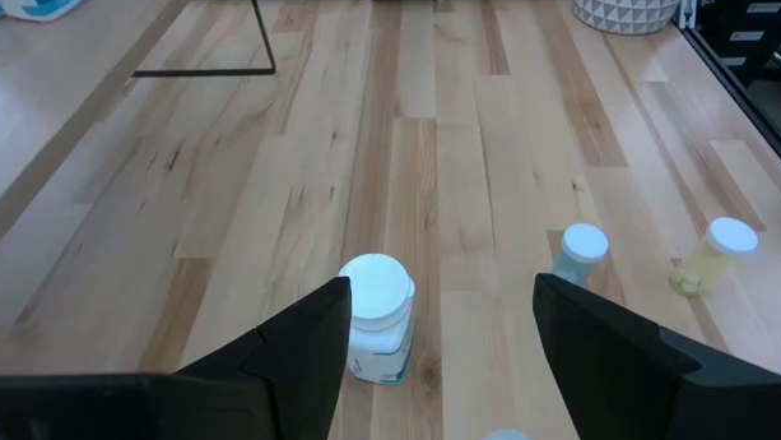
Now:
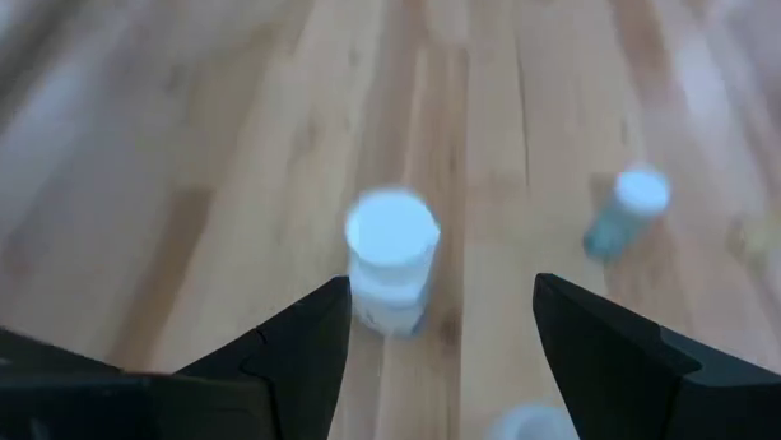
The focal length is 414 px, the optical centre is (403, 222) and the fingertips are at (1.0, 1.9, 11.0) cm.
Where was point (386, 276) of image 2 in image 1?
[372, 327]
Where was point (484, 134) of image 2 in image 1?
[454, 197]
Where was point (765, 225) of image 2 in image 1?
[696, 263]
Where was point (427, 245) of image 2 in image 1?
[404, 298]
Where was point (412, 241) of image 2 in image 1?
[392, 295]
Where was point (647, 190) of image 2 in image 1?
[589, 241]
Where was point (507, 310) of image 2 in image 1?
[481, 351]
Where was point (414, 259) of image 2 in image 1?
[394, 311]
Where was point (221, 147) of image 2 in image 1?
[218, 219]
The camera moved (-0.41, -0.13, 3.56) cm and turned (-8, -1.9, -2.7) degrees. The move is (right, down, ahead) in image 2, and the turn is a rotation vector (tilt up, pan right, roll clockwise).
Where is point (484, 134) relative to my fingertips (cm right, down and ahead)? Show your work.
Match in image 1: (454, 197)
Lens distortion: small, but the point shifts too little to triangulate reliably
Depth ≈ 31.8 cm
Right of the camera = (x - centre x) × depth / focal length = (484 - 403) × 31.8 / 414 = 6.2 cm
Down from the camera = (y - centre y) × depth / focal length = (134 - 222) × 31.8 / 414 = -6.8 cm
Offset = (right, down, depth) - fingertips = (6.2, -6.8, 31.8) - (1.0, 1.9, 11.0) = (5.2, -8.7, 20.8) cm
If I closed now, would that point be between the fingertips? no
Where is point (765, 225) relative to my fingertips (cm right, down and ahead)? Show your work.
Match in image 1: (696, 263)
Lens distortion: small
With the camera's turn undone = (696, 263) rotated by (8, 1.9, 2.7) degrees = (714, 220)
Parallax in x = 714 - 765 = -51 px
Pixels from centre = 714 - 403 = 311 px
Depth = (focal length × move right - pixels from centre × move ahead) / parallax = (414 × (-0.41) - 311 × 3.56) / (-51) = (-169.74 - 1107.16) / (-51) = -1276.9 / (-51) = 25.0 cm
Right of the camera ≈ 22.1 cm
Down from the camera ≈ 0.1 cm
Offset = (right, down, depth) - fingertips = (22.1, 0.1, 25.0) - (1.0, 1.9, 11.0) = (21.1, -1.8, 14.0) cm
If I closed now, would that point be between the fingertips? no
